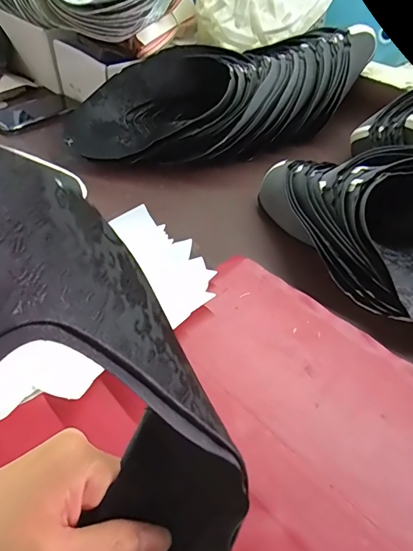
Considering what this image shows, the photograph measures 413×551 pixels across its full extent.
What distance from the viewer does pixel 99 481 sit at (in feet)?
0.66

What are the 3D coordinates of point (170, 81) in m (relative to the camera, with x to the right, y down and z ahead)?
(-0.053, -0.285, 0.605)

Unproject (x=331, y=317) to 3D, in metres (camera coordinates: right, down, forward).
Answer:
(0.112, 0.037, 0.370)

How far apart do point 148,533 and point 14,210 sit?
0.17 metres

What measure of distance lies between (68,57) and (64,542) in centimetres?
75.1

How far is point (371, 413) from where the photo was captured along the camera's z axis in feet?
1.00

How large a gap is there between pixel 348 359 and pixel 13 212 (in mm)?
291

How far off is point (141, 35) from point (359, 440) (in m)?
0.63

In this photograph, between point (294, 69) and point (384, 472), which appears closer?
point (384, 472)

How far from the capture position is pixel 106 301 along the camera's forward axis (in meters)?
0.15

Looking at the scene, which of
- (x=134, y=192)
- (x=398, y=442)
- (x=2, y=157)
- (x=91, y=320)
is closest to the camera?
(x=2, y=157)

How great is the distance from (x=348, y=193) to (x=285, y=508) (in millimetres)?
303

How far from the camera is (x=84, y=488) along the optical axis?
19.7cm

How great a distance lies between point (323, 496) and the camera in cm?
26.3

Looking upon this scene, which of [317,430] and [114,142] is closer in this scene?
[317,430]

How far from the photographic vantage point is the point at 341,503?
0.854 ft

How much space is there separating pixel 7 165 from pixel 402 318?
381 millimetres

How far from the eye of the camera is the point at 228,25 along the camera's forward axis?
63.3 cm

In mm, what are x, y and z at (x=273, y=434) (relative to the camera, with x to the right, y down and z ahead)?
(47, 112, 292)

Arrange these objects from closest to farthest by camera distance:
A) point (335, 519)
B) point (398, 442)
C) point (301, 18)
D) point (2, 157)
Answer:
point (2, 157)
point (335, 519)
point (398, 442)
point (301, 18)

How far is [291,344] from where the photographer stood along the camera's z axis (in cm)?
34.8

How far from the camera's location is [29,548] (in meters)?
0.17

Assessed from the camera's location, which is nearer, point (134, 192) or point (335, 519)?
point (335, 519)
